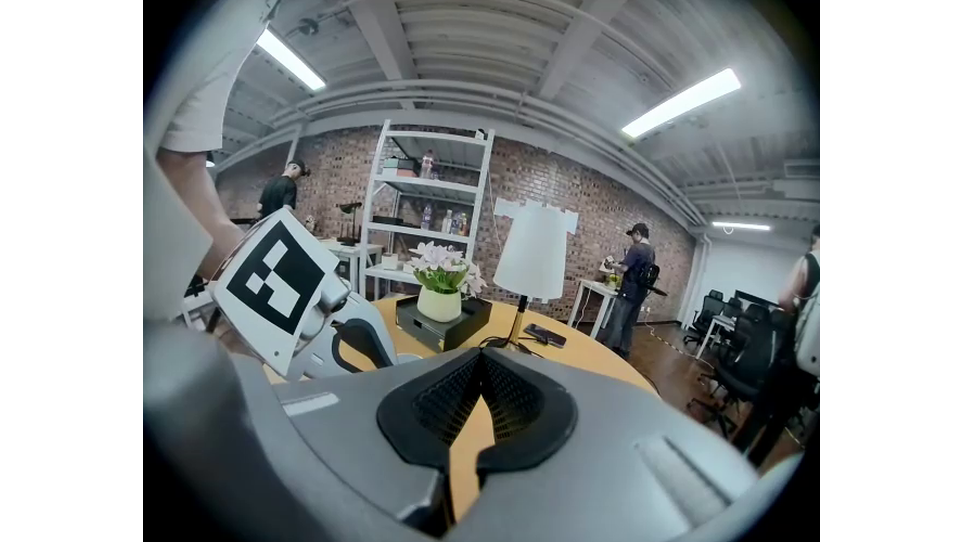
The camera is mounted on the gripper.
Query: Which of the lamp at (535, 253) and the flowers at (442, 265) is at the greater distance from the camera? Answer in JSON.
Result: {"result": "flowers"}
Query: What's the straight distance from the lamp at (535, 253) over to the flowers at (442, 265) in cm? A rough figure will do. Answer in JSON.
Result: {"result_cm": 21}
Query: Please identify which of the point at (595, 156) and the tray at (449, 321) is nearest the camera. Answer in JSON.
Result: {"result": "tray at (449, 321)"}
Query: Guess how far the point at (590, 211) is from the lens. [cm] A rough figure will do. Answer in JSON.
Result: {"result_cm": 195}
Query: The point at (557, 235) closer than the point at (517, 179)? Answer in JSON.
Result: {"result": true}
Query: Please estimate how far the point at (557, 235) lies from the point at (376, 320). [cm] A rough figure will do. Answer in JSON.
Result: {"result_cm": 31}
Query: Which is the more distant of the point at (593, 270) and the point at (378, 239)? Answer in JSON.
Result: {"result": "point at (593, 270)"}
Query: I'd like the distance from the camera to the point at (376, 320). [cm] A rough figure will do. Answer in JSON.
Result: {"result_cm": 16}
